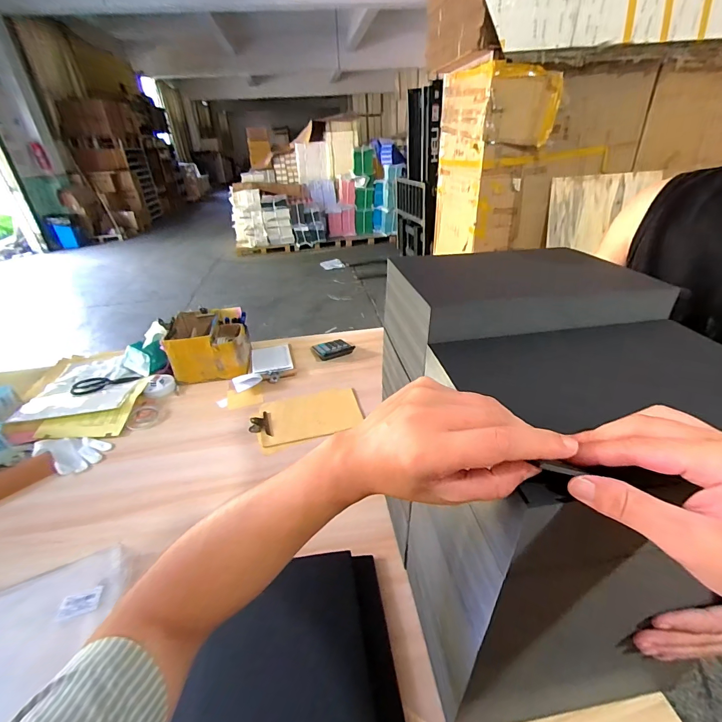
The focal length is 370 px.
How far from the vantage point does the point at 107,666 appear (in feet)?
0.832

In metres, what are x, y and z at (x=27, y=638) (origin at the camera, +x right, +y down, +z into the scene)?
(-0.507, 0.422, 0.558)

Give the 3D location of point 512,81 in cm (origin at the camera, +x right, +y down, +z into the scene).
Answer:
(81.6, -150.4, 197.5)

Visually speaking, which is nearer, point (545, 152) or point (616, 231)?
point (616, 231)

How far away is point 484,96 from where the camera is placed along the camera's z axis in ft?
6.718

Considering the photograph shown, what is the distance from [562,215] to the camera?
231.1cm

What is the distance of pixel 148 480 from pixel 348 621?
0.552 meters

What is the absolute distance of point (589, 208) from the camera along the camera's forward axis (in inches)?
90.79

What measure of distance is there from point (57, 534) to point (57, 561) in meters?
0.049

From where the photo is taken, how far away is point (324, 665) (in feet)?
1.591

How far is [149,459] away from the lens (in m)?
0.864

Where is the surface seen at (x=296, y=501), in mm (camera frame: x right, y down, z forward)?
(-48, 104, 271)

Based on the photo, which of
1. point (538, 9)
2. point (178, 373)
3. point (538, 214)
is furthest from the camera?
point (538, 214)

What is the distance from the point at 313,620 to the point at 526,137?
8.289 ft

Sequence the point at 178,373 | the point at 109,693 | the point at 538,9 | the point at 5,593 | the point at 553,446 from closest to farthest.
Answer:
the point at 553,446 < the point at 109,693 < the point at 5,593 < the point at 178,373 < the point at 538,9

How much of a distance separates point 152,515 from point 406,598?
1.773 feet

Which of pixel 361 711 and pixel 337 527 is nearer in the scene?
pixel 361 711

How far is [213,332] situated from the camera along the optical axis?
1.053 m

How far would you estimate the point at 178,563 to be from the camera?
11.70 inches

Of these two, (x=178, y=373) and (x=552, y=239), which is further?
(x=552, y=239)

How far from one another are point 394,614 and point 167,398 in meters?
0.799

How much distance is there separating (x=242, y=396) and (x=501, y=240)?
208.5 centimetres

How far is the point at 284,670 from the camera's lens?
483mm
